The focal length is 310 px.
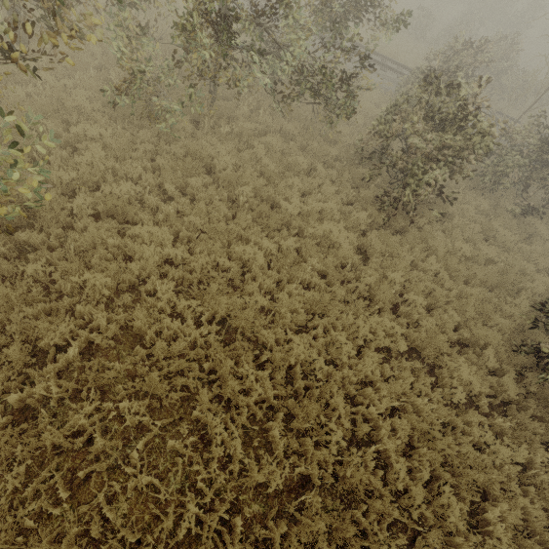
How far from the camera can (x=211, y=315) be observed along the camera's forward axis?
19.6 feet

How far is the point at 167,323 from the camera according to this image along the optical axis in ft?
17.8

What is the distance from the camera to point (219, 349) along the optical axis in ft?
17.0

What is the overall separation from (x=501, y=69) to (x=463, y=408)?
23674 mm

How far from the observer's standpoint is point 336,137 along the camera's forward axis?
11.7 meters

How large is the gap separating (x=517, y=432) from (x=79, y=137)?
11.7 metres

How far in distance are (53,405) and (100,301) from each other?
1747 mm

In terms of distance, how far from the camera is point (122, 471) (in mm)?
4318

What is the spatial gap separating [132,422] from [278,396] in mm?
2468

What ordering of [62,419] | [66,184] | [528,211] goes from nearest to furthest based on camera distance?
[62,419] < [66,184] < [528,211]

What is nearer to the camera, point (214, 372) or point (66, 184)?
point (214, 372)

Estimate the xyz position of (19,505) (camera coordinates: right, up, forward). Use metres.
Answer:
(-3.20, -2.90, 3.78)

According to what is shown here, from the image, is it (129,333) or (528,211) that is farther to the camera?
(528,211)

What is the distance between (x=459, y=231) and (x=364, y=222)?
4139mm

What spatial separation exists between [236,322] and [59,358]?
114 inches

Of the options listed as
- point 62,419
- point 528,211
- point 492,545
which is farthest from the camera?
point 528,211

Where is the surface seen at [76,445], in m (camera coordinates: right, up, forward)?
(-2.76, -2.37, 4.22)

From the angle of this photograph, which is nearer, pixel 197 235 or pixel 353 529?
pixel 353 529

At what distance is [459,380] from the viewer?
273 inches

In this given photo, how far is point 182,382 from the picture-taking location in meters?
5.21

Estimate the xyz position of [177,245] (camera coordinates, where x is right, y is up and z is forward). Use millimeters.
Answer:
(-2074, 628, 6554)

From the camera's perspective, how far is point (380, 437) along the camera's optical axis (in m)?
5.64

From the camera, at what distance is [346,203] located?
9.94 meters
